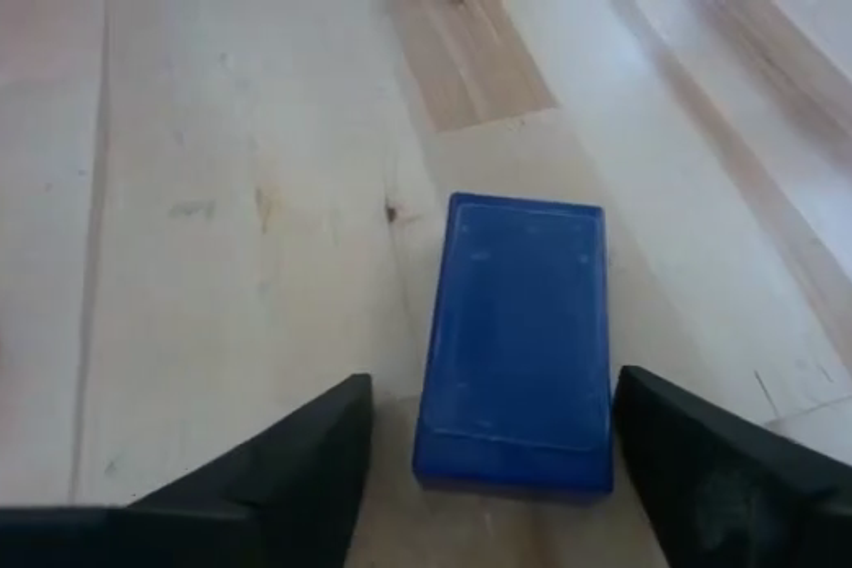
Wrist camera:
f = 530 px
Question: How much space is there between your fingertips and the blue block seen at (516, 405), in centimeters?
Answer: 2 centimetres

